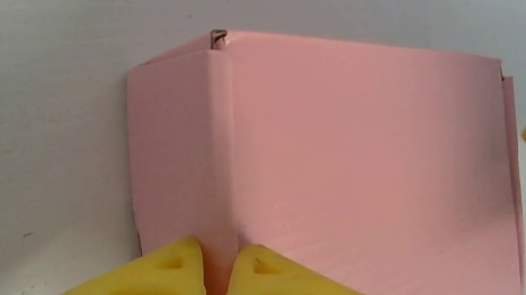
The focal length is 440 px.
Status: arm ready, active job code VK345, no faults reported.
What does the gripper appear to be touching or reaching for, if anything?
The edge of a pink box
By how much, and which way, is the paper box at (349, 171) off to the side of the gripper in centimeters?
right: 3.2
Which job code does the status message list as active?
VK345
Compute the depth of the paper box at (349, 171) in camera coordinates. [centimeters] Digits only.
11.8
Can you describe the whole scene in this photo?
A closed pink cardboard box lies on a pale, whitish surface and fills much of the view. Two yellow gripper fingers come in from the bottom, near one edge of the box. A small bit of something yellow is also visible at the right edge of the photo.
